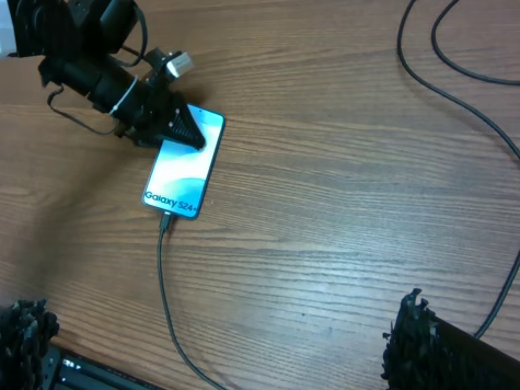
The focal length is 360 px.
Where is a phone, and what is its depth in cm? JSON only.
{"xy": [180, 174], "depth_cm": 49.1}
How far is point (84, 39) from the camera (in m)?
0.39
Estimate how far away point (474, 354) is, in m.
0.07
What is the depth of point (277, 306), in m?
0.41
